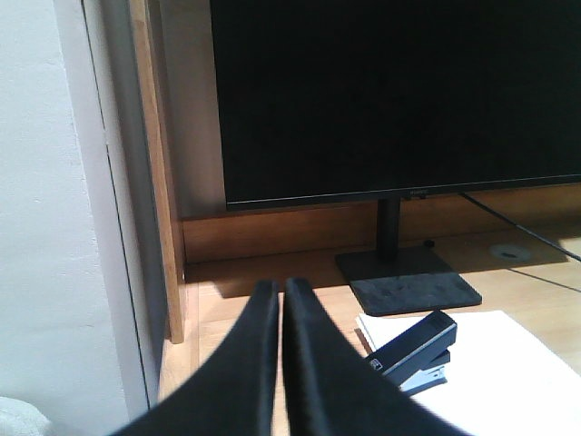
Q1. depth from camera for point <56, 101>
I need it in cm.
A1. Roughly 43.1 centimeters.

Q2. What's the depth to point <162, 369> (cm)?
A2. Roughly 51.9 centimeters.

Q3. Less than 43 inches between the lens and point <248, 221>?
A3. Yes.

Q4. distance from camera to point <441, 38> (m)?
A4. Roughly 0.537 meters.

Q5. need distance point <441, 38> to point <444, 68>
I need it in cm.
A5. Roughly 3.7 centimeters.

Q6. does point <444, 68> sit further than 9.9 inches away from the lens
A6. Yes.

